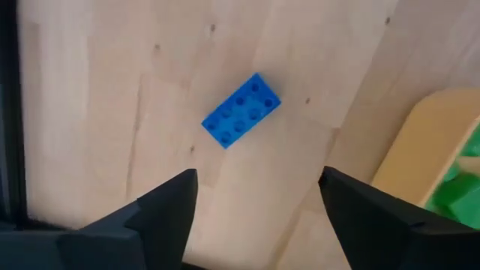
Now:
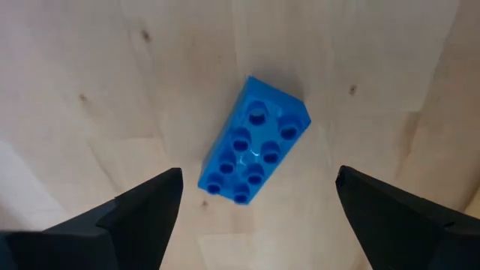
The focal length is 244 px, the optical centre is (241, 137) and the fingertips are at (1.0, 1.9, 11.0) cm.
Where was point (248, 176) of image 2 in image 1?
[236, 125]
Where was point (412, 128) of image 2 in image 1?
[333, 139]
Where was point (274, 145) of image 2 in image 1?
[256, 111]
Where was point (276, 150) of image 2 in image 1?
[257, 115]
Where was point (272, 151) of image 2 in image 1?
[255, 114]
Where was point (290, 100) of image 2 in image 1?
[273, 92]
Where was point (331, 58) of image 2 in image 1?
[301, 78]
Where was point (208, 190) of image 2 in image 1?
[207, 127]
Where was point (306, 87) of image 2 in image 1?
[284, 90]
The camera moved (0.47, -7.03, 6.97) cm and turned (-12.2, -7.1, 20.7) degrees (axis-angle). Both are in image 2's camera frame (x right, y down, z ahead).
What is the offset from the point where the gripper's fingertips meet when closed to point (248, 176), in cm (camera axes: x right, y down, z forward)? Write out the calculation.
In image 1: (236, 125)
Lens distortion: small
Without the rotation = (236, 125) rotated by (12.2, 7.1, -20.7) degrees = (252, 70)
Parallax in y = 70 - 176 = -106 px
Pixels from centre = 70 - 137 = -67 px
Depth = (focal length * move down - pixels from centre * move ahead) / parallax = (244 * (-7.03) - (-67) * 6.97) / (-106) = (-1715.32 - (-466.99)) / (-106) = -1248.33 / (-106) = 11.8 cm
Right of the camera = (x - centre x) * depth / focal length = (248 - 241) * 11.8 / 244 = 0.3 cm
Down from the camera = (y - centre y) * depth / focal length = (176 - 137) * 11.8 / 244 = 1.9 cm
Offset = (right, down, depth) - fingertips = (0.3, 1.9, 11.8) - (1.0, 1.9, 11.0) = (-0.7, 0.0, 0.8) cm
Is that point where the fingertips would close? maybe
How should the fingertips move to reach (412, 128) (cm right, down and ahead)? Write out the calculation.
In image 1: (333, 139)
Lens distortion: small
Without the rotation = (333, 139) rotated by (12.2, 7.1, -20.7) degrees = (357, 44)
Parallax in y = 44 - 128 = -84 px
Pixels from centre = 44 - 137 = -93 px
Depth = (focal length * move down - pixels from centre * move ahead) / parallax = (244 * (-7.03) - (-93) * 6.97) / (-84) = (-1715.32 - (-648.21)) / (-84) = -1067.11 / (-84) = 12.7 cm
Right of the camera = (x - centre x) * depth / focal length = (412 - 241) * 12.7 / 244 = 8.9 cm
Down from the camera = (y - centre y) * depth / focal length = (128 - 137) * 12.7 / 244 = -0.5 cm
Offset = (right, down, depth) - fingertips = (8.9, -0.5, 12.7) - (1.0, 1.9, 11.0) = (7.9, -2.4, 1.7) cm
Is that point where the fingertips would close? no
